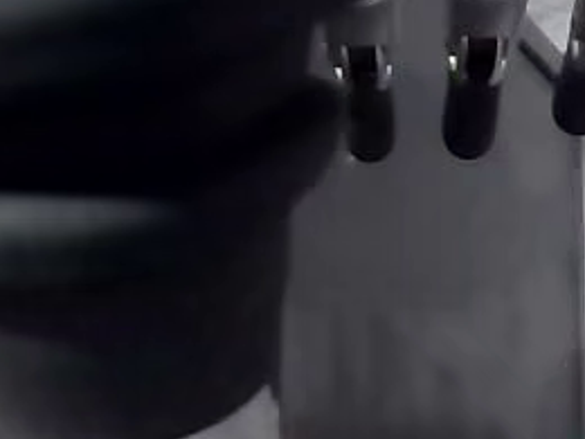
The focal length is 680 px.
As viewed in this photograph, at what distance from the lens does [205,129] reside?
5.6cm

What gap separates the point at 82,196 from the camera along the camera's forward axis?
52 millimetres

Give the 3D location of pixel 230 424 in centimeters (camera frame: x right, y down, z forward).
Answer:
(-0.6, 2.1, 6.9)

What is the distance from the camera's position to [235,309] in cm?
6.3

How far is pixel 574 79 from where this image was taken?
153 millimetres

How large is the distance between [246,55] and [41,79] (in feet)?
0.050

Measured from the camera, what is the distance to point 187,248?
0.184 feet

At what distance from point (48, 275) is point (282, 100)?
24 mm

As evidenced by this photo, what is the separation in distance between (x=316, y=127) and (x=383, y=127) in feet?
0.356

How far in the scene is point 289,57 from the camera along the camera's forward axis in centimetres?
6.1

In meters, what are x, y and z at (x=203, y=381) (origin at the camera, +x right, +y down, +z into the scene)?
(-0.008, 0.015, 0.064)

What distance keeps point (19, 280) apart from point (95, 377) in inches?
0.43

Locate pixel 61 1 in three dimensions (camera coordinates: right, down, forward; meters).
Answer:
(-0.015, -0.014, 0.048)

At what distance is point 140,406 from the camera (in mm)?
62

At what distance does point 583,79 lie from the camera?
15.1cm

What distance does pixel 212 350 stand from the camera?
0.063 metres
